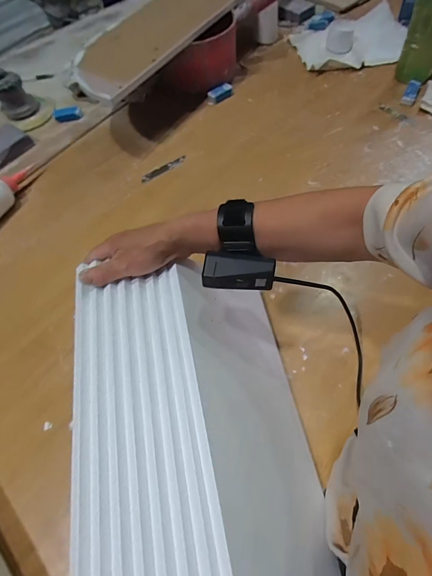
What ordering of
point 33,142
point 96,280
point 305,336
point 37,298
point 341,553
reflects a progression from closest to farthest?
1. point 341,553
2. point 96,280
3. point 305,336
4. point 37,298
5. point 33,142

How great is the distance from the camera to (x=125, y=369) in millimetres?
328

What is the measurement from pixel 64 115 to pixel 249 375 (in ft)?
2.333

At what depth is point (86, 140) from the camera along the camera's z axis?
27.72 inches

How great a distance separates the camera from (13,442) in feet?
1.468

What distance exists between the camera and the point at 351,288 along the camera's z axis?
45.9 cm

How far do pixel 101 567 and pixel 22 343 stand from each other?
0.357 m

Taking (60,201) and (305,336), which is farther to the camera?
(60,201)

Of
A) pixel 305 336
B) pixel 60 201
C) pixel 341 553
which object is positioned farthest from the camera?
pixel 60 201

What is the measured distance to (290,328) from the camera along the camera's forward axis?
1.476 ft

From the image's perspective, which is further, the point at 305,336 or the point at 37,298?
the point at 37,298

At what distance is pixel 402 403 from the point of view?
18.5cm

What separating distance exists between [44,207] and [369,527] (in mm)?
667

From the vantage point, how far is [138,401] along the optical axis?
0.310 metres

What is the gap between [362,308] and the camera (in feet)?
1.448

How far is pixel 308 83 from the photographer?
733 mm

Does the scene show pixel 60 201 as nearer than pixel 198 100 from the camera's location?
Yes

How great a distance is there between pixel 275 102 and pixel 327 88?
0.131 meters

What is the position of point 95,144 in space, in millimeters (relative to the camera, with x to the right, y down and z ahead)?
(-231, -289, 697)

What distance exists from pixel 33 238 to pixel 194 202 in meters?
0.282

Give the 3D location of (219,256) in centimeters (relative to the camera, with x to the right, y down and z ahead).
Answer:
(0.8, -3.0, 31.4)

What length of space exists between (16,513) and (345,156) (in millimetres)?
736

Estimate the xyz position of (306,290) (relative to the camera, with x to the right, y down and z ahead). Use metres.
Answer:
(0.145, 0.005, 0.475)
